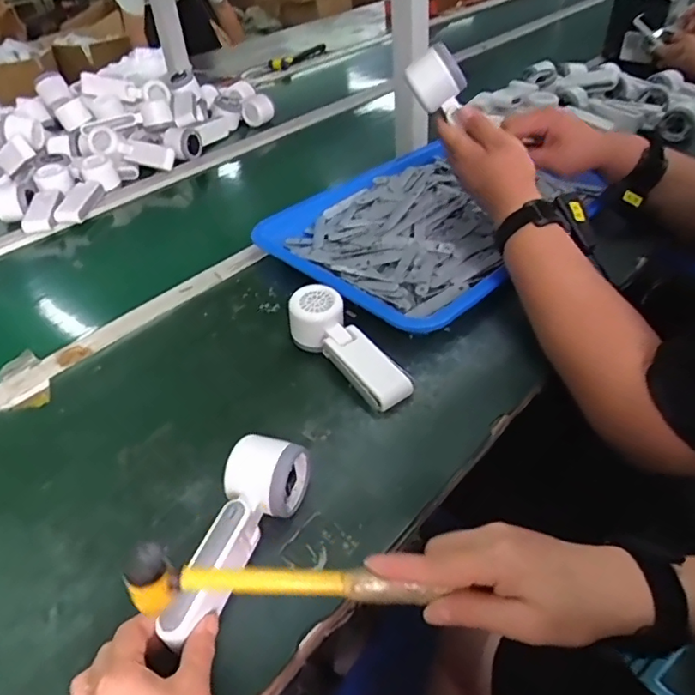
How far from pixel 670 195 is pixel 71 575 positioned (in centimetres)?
83.8

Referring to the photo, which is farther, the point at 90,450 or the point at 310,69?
the point at 310,69

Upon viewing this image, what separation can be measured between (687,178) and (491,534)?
68.3cm

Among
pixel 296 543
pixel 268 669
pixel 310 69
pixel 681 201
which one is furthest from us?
pixel 310 69

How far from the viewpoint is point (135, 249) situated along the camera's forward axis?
173.0 centimetres

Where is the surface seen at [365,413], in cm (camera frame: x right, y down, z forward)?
(1.8, 6.6, 55.6)

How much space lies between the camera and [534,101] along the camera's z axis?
1.184 m

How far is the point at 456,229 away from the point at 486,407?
0.310 m

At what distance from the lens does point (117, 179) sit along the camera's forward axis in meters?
1.044

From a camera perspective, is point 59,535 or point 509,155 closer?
point 59,535

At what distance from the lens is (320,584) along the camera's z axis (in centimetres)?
34.0

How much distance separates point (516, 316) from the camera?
0.625 meters

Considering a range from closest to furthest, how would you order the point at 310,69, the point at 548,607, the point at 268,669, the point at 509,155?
the point at 548,607 < the point at 268,669 < the point at 509,155 < the point at 310,69

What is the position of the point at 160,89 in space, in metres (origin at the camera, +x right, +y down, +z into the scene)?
(-0.408, -0.563, 1.215)

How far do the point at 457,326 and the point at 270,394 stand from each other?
232 mm

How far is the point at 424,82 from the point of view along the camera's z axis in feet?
2.180

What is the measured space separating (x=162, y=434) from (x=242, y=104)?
943mm

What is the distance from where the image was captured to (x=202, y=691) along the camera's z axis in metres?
0.331

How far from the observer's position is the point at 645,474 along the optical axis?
54.0 cm

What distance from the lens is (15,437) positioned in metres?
0.559

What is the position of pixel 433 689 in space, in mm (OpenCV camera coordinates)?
(110, 438, 712)

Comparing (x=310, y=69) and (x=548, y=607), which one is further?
(x=310, y=69)

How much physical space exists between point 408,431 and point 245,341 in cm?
23.1
